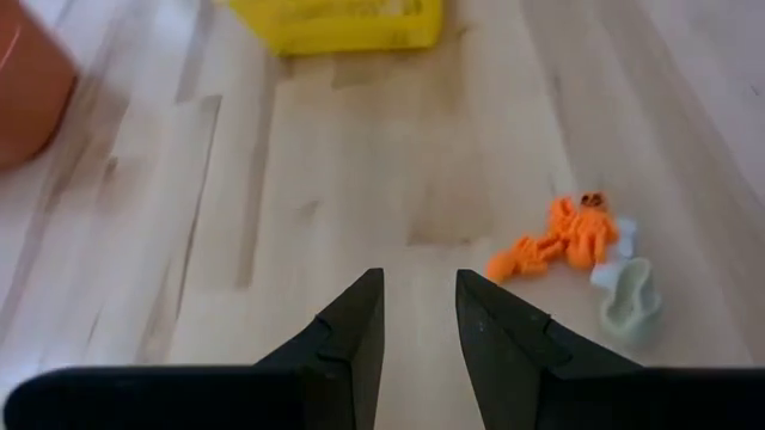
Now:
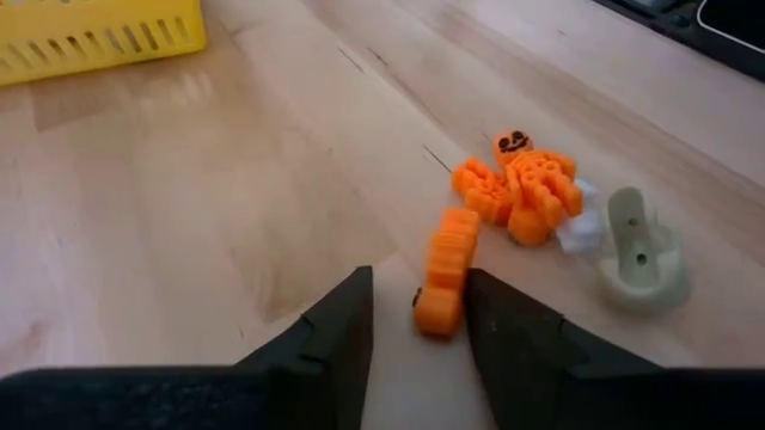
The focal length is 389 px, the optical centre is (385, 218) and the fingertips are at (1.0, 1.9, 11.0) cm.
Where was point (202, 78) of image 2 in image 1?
[428, 69]
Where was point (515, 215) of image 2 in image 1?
[569, 247]
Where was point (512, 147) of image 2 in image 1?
[588, 204]
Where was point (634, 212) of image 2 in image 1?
[633, 280]
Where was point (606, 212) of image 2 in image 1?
[623, 272]
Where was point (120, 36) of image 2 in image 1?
[385, 31]
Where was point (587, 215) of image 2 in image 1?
[608, 268]
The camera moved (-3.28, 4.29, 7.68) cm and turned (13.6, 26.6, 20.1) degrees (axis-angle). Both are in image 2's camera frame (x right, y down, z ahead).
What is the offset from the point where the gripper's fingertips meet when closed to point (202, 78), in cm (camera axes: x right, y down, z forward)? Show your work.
Same point in image 1: (428, 69)
Lens distortion: small
With the camera's turn undone = (428, 69) rotated by (-13.6, -26.6, -20.1) degrees = (207, 186)
Shift in y = 186 − 78 = 108 px
Pixels from centre = 186 − 218 = -32 px
Depth = (focal length × move down − pixels from centre × move ahead) / shift = (389 × 4.29 − (-32) × 7.68) / 108 = (1668.81 − (-245.76)) / 108 = 1914.57 / 108 = 17.7 cm
Right of the camera ≈ -8.5 cm
Down from the camera ≈ -6.5 cm
Offset = (right, down, depth) − fingertips = (-8.5, -6.5, 17.7) − (1.0, 1.9, 11.0) = (-9.5, -8.4, 6.7) cm
Between the fingers? no
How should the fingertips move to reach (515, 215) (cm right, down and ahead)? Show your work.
Same point in image 1: (569, 247)
Lens distortion: small
With the camera's turn undone = (569, 247) rotated by (-13.6, -26.6, -20.1) degrees = (396, 304)
Shift in x = 396 − 515 = -119 px
Pixels from centre = 396 − 385 = 11 px
Depth = (focal length × move right − pixels from centre × move ahead) / shift = (389 × (-3.28) − 11 × 7.68) / (-119) = (-1275.92 − 84.48) / (-119) = -1360.4 / (-119) = 11.4 cm
Right of the camera = (x − centre x) × depth / focal length = (515 − 385) × 11.4 / 389 = 3.8 cm
Down from the camera = (y − centre y) × depth / focal length = (215 − 218) × 11.4 / 389 = -0.1 cm
Offset = (right, down, depth) − fingertips = (3.8, -0.1, 11.4) − (1.0, 1.9, 11.0) = (2.8, -2.0, 0.4) cm
Between the fingers? maybe
